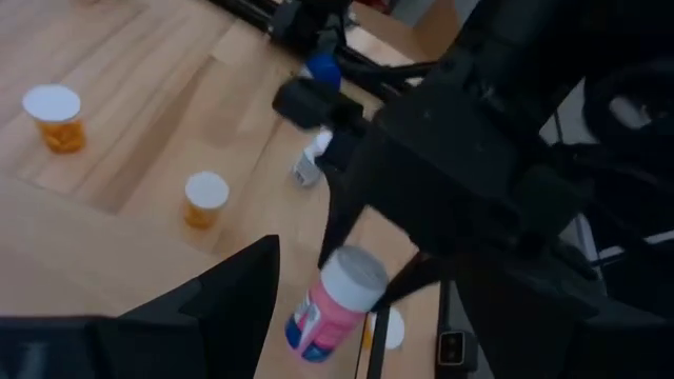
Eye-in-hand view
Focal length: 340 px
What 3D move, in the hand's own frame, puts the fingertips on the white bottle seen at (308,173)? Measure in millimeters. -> 56 mm to the left, 84 mm down, 369 mm forward
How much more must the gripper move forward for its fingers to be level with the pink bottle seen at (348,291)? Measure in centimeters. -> about 7.2 cm
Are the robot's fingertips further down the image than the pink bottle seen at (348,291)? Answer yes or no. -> no
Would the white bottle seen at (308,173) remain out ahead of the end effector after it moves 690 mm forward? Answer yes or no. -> no
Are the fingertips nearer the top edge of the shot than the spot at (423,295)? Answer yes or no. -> yes
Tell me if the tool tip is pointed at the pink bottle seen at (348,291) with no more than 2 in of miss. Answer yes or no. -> no
